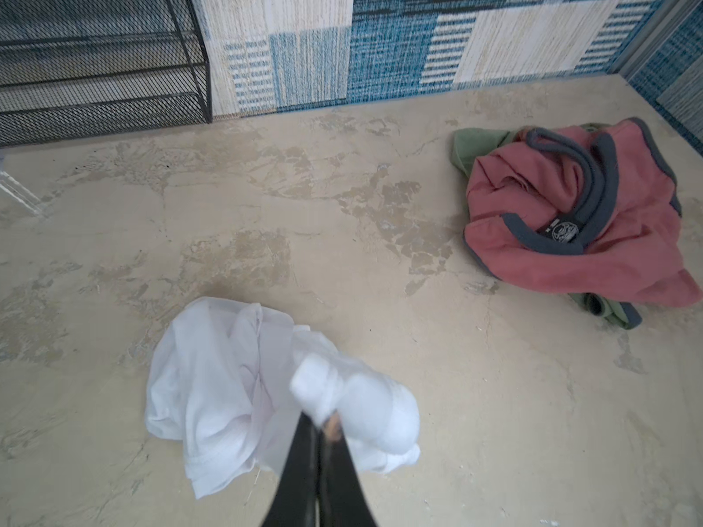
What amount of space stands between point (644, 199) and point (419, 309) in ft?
0.909

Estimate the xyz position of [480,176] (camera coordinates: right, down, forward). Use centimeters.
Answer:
(16.7, -10.8, 40.9)

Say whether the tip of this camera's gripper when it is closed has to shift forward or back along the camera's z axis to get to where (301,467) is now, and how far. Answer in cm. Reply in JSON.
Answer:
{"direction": "back", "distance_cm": 2.6}

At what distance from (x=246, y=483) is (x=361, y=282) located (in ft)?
0.752

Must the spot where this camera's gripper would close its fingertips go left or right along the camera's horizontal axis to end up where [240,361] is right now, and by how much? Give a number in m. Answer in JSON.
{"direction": "left", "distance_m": 0.085}

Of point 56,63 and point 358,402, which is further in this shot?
point 56,63

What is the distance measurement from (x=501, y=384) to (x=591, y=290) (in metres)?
0.126

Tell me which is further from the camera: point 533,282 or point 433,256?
point 433,256

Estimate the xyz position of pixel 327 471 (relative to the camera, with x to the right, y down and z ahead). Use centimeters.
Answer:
(-0.6, 4.4, 6.9)

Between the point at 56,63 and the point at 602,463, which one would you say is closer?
the point at 602,463

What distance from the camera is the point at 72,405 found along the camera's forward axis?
283 mm

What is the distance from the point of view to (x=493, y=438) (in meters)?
0.321

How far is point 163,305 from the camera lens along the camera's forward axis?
33.7cm

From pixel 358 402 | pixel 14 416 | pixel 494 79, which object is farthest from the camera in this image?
pixel 494 79

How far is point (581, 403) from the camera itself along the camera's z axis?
347 millimetres

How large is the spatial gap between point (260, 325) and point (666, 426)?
1.395 ft

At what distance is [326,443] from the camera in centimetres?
7.6

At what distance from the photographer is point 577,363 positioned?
365 mm

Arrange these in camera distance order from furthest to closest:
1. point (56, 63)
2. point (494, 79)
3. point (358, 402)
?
point (494, 79) > point (56, 63) > point (358, 402)

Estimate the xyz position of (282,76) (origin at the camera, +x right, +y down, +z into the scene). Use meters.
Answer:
(-0.119, -0.294, 0.479)

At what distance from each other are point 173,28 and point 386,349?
482mm

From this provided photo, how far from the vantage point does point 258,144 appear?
46.3 cm

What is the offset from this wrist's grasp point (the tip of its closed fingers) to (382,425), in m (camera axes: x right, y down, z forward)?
(0.021, 0.002, 0.007)

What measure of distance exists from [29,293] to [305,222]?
354mm

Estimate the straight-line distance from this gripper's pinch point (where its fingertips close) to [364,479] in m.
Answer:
0.245

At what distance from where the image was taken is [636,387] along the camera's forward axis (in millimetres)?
361

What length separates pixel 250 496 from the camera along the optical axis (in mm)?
273
